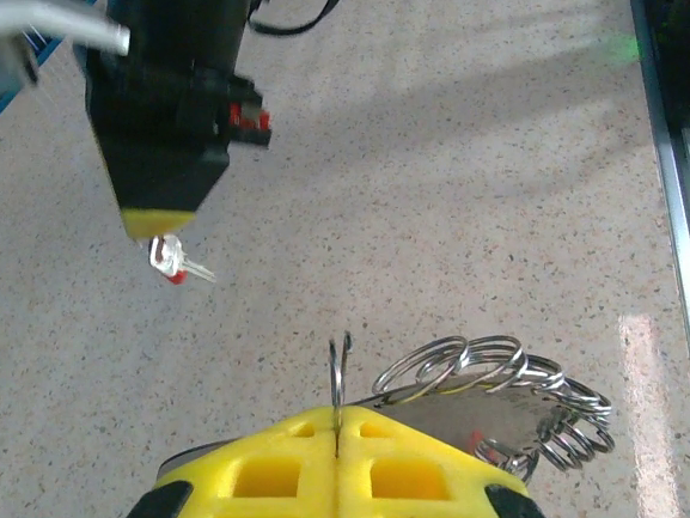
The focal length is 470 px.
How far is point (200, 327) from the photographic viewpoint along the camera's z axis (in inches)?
13.35

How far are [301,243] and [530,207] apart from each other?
0.172 m

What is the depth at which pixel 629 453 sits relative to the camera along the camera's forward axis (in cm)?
24.6

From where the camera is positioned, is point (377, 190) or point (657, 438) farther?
point (377, 190)

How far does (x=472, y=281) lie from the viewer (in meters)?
0.318

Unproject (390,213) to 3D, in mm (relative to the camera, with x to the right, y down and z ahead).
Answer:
(35, -35, 363)

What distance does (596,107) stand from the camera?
0.382 metres

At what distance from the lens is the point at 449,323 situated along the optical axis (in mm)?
304

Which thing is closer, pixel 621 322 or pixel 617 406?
pixel 617 406

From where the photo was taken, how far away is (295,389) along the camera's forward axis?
30.0cm

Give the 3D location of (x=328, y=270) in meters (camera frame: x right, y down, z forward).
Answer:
(-0.013, 0.009, 0.345)

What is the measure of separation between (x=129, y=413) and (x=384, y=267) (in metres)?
0.204

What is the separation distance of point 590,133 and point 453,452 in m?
0.368

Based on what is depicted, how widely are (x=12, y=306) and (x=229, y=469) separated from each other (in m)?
0.417

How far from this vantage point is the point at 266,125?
0.204 meters

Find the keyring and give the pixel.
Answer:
(493, 377)

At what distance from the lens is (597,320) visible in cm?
28.8

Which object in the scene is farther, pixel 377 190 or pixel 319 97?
pixel 319 97
